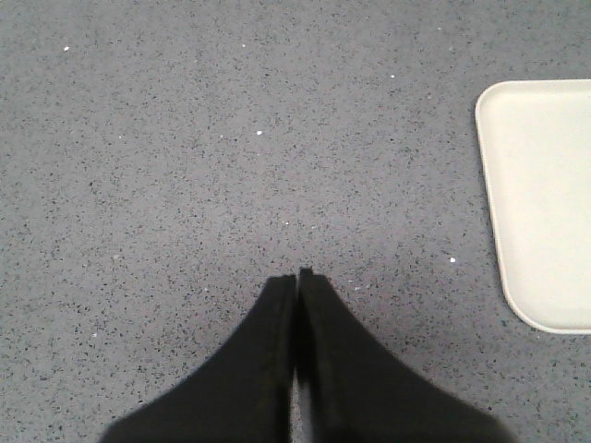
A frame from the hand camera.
viewer distance to point [330, 269]: 36.8 cm
point [189, 222] camera range: 39.3 cm
point [557, 197] z-depth: 37.7 cm
point [35, 389] z-depth: 34.6 cm
true distance point [330, 269] to point [544, 415]: 17.9 cm
point [544, 415] depth (from camera): 31.5 cm
depth of point [106, 181]: 41.5 cm
